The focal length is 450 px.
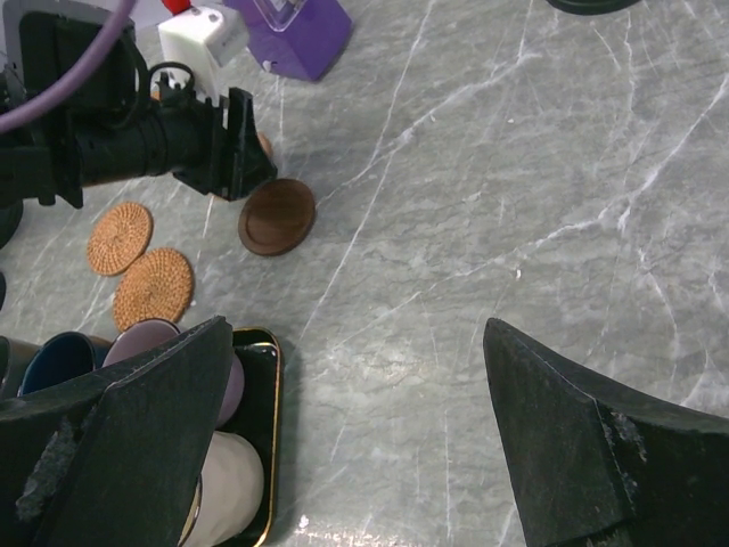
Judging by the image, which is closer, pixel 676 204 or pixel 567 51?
pixel 676 204

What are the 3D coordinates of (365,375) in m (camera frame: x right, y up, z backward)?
(-0.007, -0.089, -0.382)

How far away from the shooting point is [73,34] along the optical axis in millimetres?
275

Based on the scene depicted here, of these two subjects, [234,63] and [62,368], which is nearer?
[62,368]

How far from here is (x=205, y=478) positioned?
30.7 cm

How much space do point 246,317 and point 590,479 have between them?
1.327ft

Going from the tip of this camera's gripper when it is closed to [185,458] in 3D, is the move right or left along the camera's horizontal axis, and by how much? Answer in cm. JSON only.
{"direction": "left", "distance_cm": 4.2}

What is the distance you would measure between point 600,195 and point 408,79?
23.8 centimetres

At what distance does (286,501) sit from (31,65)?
359 mm

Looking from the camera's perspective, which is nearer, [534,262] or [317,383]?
[534,262]

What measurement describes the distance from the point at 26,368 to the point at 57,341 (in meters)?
0.038

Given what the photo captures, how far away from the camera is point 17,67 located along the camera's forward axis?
0.274 m

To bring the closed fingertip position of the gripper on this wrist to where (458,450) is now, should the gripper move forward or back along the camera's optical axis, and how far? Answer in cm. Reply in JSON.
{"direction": "forward", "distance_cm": 18.7}

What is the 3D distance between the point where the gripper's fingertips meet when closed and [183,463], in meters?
0.064

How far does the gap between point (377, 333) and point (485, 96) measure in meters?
0.256

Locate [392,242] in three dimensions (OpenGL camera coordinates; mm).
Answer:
(18, 28, -418)

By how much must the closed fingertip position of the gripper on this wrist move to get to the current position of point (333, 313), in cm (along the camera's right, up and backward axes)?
(-3.2, -2.0, -26.3)

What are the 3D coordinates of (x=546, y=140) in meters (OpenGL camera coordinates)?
(0.155, 0.118, -0.400)

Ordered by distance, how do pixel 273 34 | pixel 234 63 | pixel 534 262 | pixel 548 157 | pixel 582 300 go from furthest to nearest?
pixel 234 63, pixel 273 34, pixel 548 157, pixel 534 262, pixel 582 300

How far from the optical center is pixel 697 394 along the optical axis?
0.297 meters

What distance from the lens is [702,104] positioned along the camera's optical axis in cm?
36.3

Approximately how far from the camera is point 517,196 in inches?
15.37

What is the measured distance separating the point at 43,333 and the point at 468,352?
1.681 ft

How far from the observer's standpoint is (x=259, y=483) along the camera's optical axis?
36.2cm

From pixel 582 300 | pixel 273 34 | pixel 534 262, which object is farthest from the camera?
pixel 273 34

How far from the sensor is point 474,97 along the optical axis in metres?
0.442

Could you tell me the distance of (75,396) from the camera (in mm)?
80
